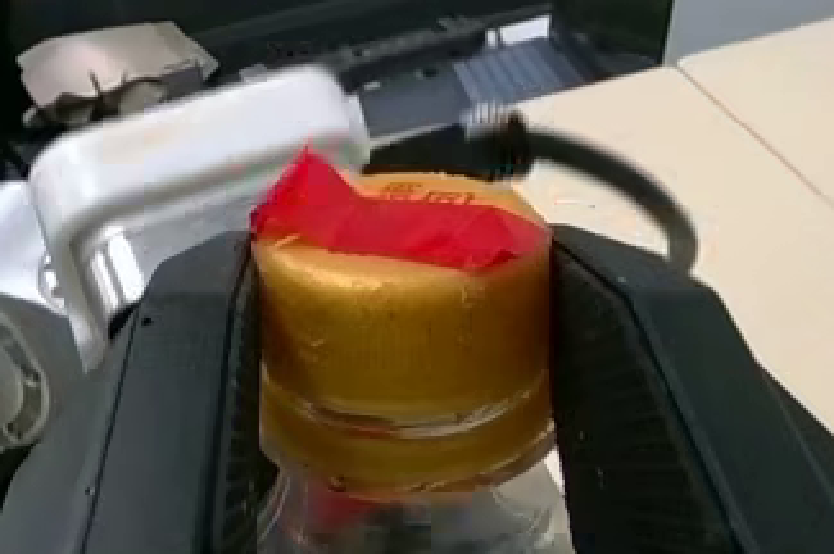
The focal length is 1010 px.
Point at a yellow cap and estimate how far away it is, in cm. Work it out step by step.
Location: (401, 368)
Opposite edges: (401, 263), (405, 491)
Size in the image = √((405 - 401)² + (491 - 263)²) = 228 px
True size ≈ 2.1 cm
Depth = focal length × true size / size in the image = 1010 × 2.1 / 228 = 9.3 cm
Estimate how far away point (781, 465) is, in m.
0.063
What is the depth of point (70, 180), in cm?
14.4
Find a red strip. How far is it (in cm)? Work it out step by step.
Location: (316, 209)
Opposite edges: (270, 192), (545, 241)
Size in the image = √((545 - 270)² + (241 - 192)²) = 279 px
True size ≈ 2.8 cm
Depth = focal length × true size / size in the image = 1010 × 2.8 / 279 = 10.1 cm
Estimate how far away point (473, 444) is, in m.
0.090
